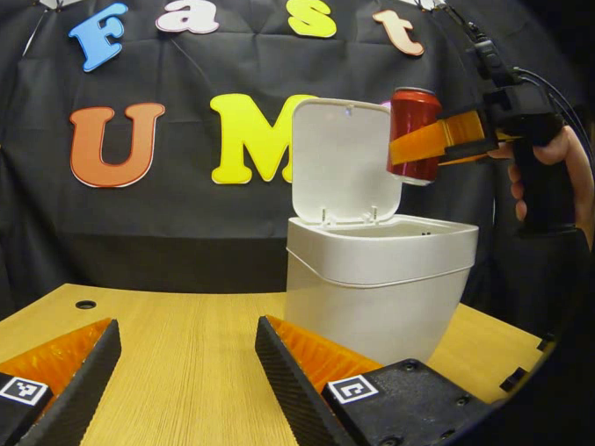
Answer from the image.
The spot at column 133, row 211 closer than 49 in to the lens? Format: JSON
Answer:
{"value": true}
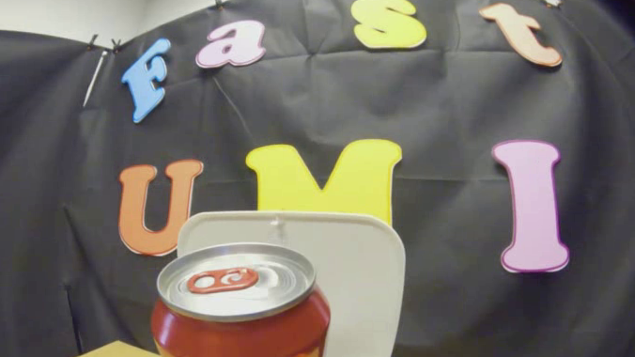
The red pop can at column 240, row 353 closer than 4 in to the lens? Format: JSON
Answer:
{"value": true}
